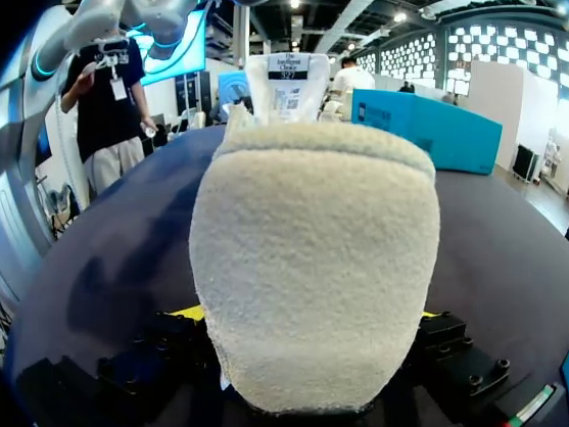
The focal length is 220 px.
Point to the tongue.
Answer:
(288,82)

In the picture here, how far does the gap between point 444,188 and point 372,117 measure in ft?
0.912

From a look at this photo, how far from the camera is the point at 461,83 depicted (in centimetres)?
340.7

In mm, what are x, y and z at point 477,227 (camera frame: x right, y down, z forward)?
(244, 14, 191)

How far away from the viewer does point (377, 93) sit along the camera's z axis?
1.369 feet

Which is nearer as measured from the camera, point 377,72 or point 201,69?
point 201,69

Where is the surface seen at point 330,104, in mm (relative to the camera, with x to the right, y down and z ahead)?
(477, -1201, 2109)

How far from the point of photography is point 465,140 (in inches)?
12.25

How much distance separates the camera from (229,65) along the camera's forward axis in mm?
4557

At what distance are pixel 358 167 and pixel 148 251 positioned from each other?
222 millimetres

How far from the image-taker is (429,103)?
281mm

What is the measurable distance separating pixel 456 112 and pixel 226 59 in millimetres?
6050

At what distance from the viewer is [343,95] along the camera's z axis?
2.099 meters

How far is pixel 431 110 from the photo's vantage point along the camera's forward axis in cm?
28.8

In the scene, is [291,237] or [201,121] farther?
[201,121]

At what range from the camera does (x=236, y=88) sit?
2399 mm

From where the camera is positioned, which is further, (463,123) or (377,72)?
(377,72)

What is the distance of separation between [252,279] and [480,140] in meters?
0.537
